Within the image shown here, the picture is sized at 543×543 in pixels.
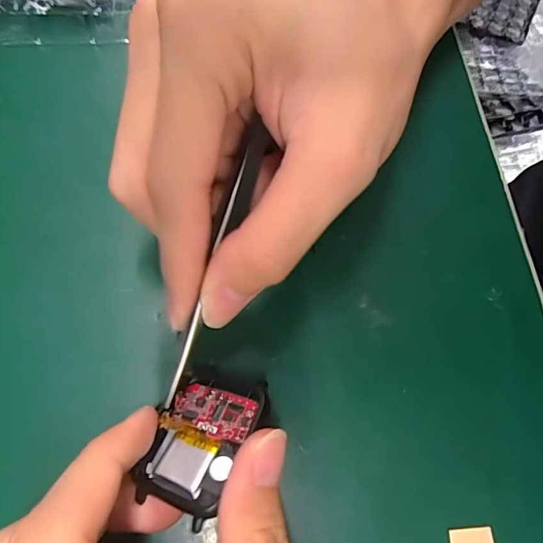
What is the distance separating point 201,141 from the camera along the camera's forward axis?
0.396 ft

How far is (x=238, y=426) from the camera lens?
0.449 ft

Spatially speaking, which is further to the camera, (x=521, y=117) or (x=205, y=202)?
(x=521, y=117)

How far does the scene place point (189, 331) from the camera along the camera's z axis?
0.468 feet

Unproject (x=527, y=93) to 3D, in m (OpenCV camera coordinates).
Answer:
(0.623, -0.433, 1.058)

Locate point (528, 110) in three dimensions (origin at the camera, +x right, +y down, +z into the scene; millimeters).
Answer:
(619, -386, 1044)

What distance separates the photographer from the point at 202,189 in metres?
0.123

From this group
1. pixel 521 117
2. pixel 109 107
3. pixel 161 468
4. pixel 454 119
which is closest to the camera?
pixel 161 468

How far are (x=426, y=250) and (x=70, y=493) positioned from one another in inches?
6.08

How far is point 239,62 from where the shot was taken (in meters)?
0.116

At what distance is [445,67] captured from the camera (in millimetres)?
173

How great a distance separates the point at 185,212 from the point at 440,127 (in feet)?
0.377

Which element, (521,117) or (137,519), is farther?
(521,117)

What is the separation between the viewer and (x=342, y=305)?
0.569 feet

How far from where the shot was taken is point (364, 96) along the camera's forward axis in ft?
0.425

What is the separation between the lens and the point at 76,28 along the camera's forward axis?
0.669 ft

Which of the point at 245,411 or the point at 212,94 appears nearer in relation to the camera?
the point at 212,94

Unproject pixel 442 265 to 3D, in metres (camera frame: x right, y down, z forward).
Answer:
(0.073, -0.002, 0.182)

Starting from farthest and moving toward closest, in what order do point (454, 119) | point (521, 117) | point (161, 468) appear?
point (521, 117) > point (454, 119) > point (161, 468)

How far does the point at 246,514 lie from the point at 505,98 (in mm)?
1204

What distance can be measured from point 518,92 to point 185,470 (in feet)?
4.036

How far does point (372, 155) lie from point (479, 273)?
84mm

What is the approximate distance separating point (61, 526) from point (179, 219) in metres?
0.083
